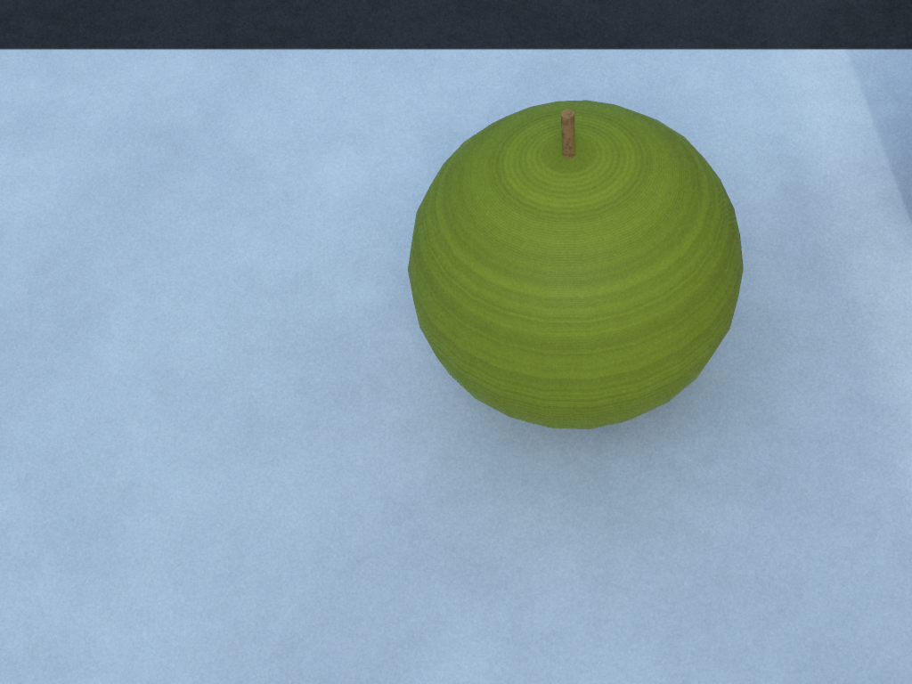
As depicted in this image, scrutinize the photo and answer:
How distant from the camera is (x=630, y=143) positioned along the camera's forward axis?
19.8 centimetres

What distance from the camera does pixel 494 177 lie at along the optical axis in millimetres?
197

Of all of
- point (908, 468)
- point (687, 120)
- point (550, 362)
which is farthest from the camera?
point (687, 120)

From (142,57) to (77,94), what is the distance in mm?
26

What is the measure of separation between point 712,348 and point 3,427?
0.580 feet

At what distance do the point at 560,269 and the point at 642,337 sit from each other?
0.021 meters

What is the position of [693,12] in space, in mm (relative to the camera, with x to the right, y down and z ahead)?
(387, -538, 1634)

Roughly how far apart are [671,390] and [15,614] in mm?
153

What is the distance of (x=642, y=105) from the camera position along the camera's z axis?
0.984ft

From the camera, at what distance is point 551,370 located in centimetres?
19.5

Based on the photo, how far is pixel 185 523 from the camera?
23.3 centimetres

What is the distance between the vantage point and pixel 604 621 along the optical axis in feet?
0.682

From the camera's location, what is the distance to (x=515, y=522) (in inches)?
8.80

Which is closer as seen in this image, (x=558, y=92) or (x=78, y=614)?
(x=78, y=614)

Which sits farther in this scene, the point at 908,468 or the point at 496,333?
the point at 908,468

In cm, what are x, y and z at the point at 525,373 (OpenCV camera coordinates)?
(1.4, 0.6, 19.8)

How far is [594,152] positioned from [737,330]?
0.249 ft

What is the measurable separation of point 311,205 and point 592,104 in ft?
0.352

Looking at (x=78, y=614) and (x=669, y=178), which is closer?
(x=669, y=178)

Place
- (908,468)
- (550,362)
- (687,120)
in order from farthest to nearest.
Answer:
1. (687,120)
2. (908,468)
3. (550,362)

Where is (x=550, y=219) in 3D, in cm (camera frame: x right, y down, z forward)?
(1.8, -2.3, 18.9)

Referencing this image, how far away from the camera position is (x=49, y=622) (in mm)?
222

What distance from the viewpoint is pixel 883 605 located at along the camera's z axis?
203 millimetres
